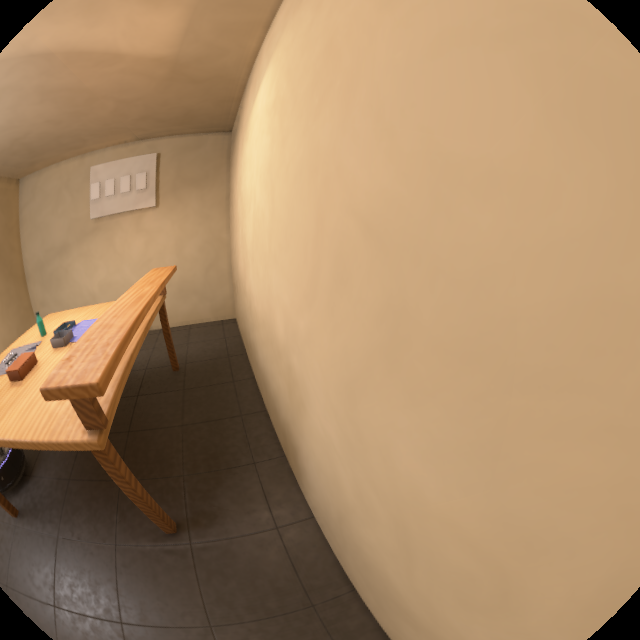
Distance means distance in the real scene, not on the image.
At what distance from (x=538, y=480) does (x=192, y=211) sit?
342.7 cm

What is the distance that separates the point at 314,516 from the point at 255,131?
2.043 m

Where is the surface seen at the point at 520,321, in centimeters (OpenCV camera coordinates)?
(17.4, 0.1, 17.0)

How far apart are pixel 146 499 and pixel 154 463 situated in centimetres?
61.6

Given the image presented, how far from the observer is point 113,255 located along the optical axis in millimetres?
2366

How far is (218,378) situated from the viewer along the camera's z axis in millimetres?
2082

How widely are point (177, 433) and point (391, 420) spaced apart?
5.438ft

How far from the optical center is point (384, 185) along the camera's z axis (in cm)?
30.6

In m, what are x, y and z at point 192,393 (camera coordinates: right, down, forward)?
(-1.065, 0.614, 1.853)

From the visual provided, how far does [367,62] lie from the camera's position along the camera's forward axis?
0.251 m

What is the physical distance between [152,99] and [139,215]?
1.528 metres

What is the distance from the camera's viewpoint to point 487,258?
0.633 feet

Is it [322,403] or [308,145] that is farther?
[322,403]

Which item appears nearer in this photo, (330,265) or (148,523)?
(330,265)

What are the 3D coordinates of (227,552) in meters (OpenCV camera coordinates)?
(-0.431, 1.083, 0.755)

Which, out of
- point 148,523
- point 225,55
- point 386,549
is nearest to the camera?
point 386,549

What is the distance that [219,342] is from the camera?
271.2 cm

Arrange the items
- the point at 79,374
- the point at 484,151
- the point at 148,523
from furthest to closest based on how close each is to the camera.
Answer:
1. the point at 148,523
2. the point at 79,374
3. the point at 484,151

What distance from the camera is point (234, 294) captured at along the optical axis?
3.135 metres

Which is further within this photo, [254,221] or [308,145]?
[254,221]

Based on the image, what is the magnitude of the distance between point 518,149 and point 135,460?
6.533 feet

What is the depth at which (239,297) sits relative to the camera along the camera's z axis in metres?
2.478

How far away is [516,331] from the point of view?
0.174 m
